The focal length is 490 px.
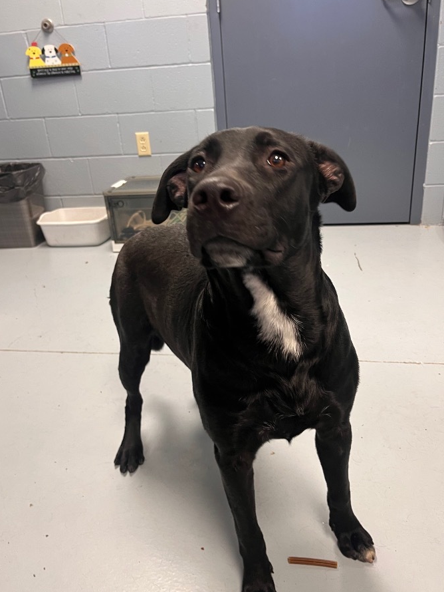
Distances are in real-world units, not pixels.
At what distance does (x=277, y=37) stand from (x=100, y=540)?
9.72ft

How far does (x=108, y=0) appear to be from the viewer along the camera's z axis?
316 centimetres

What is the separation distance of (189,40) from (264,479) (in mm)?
2823

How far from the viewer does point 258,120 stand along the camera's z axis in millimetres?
3309

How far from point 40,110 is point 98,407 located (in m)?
2.60

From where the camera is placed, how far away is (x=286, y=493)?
1313 millimetres

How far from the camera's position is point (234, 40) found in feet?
10.3

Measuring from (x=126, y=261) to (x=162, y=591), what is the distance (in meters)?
0.85

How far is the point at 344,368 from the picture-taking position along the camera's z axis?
39.1 inches

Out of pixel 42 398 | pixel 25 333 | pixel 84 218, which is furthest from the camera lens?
pixel 84 218

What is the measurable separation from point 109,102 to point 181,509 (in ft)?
9.52

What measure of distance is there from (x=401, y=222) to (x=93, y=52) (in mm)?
2345

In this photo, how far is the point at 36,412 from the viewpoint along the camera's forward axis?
1.73m

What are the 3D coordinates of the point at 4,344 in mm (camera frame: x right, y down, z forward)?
(-974, 219, 2193)

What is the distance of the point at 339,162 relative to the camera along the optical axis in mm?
1024

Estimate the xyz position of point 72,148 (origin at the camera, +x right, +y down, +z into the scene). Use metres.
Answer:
(-1.08, -1.06, 3.57)

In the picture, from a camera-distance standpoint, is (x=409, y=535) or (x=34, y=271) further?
(x=34, y=271)

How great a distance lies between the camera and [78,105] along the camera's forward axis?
3441 millimetres

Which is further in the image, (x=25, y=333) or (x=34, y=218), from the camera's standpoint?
(x=34, y=218)

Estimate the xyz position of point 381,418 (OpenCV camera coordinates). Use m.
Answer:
(0.51, 0.39, 1.55)

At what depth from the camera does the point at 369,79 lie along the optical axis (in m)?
3.08

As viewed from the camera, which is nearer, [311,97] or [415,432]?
[415,432]

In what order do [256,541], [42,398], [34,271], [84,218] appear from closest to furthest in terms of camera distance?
[256,541], [42,398], [34,271], [84,218]
